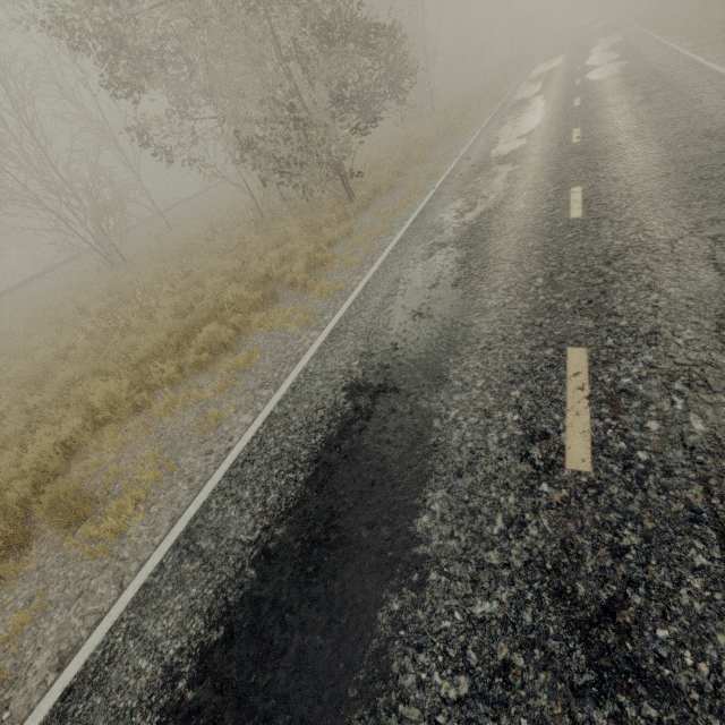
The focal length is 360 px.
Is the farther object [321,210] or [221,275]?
[321,210]

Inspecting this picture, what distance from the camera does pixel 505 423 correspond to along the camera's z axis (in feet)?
10.9

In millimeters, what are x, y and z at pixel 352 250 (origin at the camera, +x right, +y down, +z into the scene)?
(-244, -2826, 9180)

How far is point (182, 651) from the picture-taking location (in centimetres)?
276

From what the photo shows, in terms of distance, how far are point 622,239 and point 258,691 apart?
21.0ft

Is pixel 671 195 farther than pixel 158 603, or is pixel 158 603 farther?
pixel 671 195

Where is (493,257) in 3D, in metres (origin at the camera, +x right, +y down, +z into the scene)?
(2.14, -1.71, 5.93)

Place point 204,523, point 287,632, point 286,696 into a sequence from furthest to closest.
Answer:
point 204,523
point 287,632
point 286,696

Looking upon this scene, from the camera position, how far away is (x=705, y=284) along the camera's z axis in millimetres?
3873

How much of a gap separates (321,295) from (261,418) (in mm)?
3695

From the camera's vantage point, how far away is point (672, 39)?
18328 mm

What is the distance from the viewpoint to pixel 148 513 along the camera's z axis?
170 inches

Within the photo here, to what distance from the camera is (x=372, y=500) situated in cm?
319

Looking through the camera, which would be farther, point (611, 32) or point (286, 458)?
point (611, 32)

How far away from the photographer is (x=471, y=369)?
4.04 meters

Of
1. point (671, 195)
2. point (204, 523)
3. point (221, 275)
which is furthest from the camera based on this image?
point (221, 275)

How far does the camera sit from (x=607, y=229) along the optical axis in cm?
541

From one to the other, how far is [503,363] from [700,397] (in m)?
1.59

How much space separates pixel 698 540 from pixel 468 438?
1602 mm

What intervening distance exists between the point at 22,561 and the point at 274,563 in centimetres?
377

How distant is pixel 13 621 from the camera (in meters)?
3.78

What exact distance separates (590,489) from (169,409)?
19.8 ft

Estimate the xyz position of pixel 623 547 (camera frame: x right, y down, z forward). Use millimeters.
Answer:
(1656, 1175, 2299)
